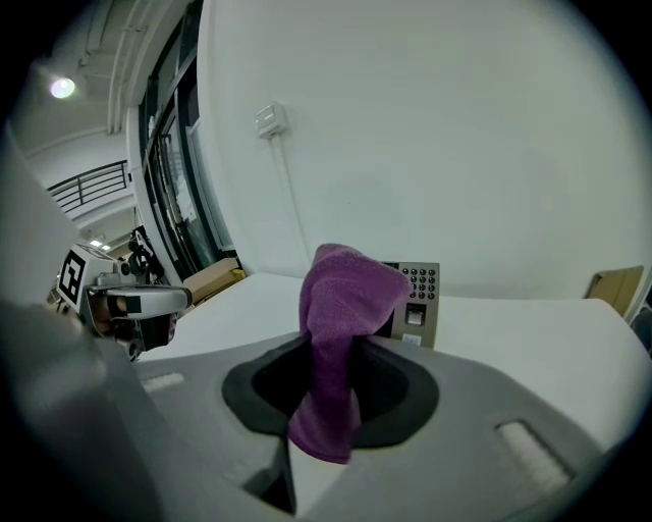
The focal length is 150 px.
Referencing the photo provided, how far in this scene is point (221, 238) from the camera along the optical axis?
1330 mm

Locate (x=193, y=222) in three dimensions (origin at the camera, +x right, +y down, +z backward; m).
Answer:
(-1.552, -0.413, -1.419)

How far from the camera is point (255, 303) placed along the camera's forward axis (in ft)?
1.391

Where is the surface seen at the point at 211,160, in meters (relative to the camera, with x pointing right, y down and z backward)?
(-0.486, -0.409, -0.488)

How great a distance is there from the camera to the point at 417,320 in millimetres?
198

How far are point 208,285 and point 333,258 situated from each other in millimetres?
666

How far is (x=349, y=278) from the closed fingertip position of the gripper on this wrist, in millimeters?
45

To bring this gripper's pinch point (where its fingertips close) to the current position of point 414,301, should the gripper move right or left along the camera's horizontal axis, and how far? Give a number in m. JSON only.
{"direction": "right", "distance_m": 0.136}

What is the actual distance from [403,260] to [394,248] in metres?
0.041

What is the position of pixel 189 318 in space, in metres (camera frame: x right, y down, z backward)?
(-0.464, 0.202, -0.397)

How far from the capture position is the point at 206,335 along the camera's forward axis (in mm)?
316

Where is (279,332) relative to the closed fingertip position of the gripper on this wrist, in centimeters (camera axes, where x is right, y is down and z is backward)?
(-9.5, 10.4, -19.3)

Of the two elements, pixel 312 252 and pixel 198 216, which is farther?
pixel 198 216

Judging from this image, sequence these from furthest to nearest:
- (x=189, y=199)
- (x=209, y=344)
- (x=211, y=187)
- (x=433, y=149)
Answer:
(x=189, y=199), (x=211, y=187), (x=209, y=344), (x=433, y=149)

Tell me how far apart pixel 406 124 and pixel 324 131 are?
0.648 ft

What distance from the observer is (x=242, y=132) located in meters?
0.402

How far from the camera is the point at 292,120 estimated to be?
339 millimetres

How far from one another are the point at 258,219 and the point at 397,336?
1.823ft

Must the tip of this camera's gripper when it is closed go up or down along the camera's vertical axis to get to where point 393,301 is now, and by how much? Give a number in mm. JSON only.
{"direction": "up", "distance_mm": 21}

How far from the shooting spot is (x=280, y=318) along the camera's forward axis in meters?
0.342

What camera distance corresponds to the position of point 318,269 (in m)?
0.116

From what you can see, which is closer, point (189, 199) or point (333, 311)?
point (333, 311)

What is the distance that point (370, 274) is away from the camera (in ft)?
0.352

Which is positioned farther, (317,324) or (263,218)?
(263,218)

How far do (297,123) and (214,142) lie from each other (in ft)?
1.320

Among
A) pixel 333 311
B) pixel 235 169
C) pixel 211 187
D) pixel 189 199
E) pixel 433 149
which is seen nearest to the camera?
pixel 333 311

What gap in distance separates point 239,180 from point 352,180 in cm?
42.3
